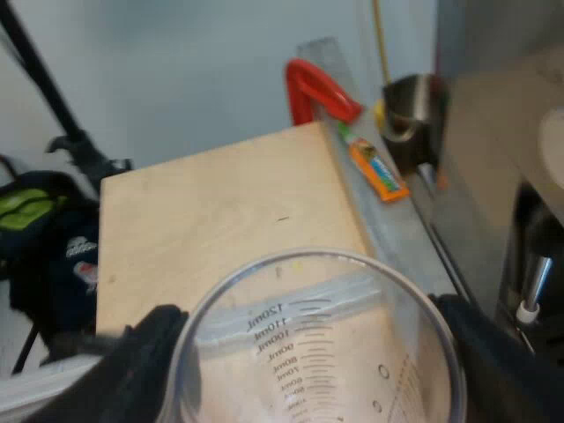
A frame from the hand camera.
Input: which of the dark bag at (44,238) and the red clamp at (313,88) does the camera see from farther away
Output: The dark bag.
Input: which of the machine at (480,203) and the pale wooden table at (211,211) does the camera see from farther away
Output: The pale wooden table.
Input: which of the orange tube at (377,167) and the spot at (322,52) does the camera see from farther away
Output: The spot at (322,52).
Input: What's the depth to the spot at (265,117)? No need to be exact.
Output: 129 centimeters.
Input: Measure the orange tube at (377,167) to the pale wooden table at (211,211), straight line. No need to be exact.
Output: 20 centimeters.
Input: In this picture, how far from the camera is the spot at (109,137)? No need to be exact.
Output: 125 centimeters.
